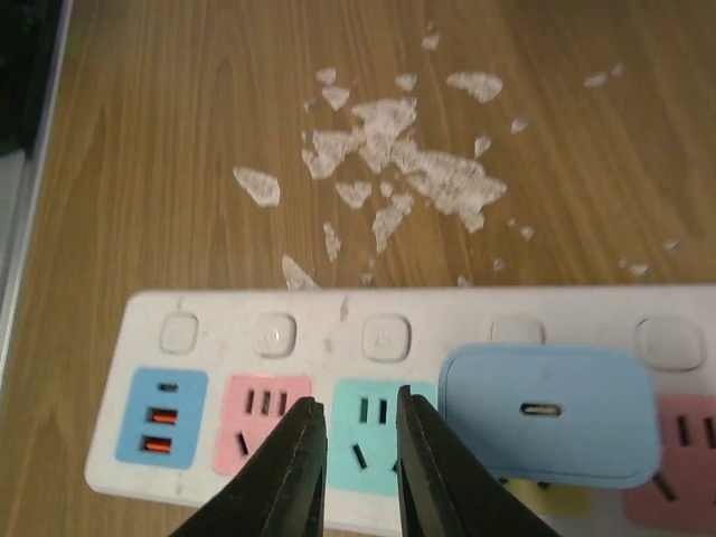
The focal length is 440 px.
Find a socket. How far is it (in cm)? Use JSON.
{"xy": [364, 433], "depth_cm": 14.0}
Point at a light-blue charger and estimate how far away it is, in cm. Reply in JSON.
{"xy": [543, 413], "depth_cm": 9.0}
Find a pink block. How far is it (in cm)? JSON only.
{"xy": [257, 399], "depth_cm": 15.4}
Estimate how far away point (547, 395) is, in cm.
9.1
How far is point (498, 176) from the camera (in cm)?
19.2
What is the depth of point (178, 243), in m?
0.229
